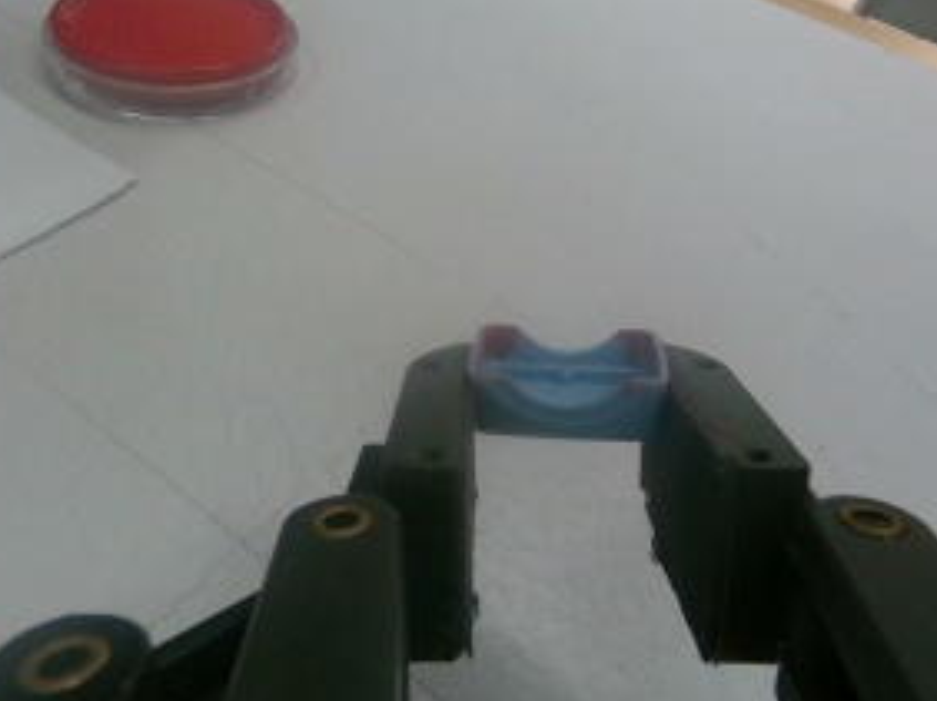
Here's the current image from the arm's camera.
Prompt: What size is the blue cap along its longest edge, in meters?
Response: 0.022 m.

